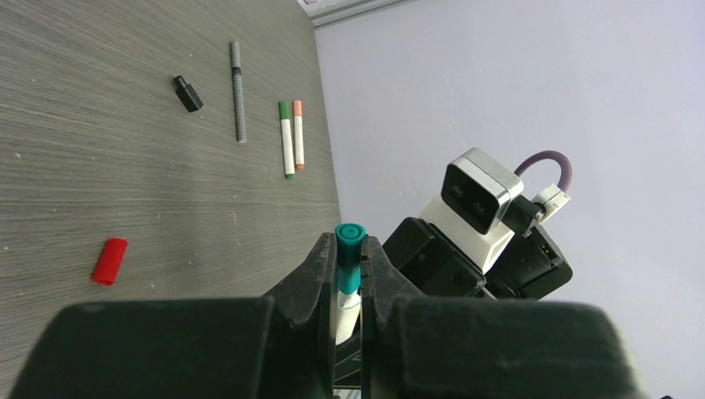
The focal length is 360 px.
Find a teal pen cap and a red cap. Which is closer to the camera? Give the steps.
Teal pen cap: pixel (351, 233), depth ≈ 14.3 cm
Red cap: pixel (104, 276), depth ≈ 23.1 cm
Depths: 14.3 < 23.1
Answer: teal pen cap
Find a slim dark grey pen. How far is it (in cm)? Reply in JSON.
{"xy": [239, 97], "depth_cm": 43.0}
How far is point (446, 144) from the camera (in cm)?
73.5
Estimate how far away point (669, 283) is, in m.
0.62
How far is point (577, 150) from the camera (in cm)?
67.2
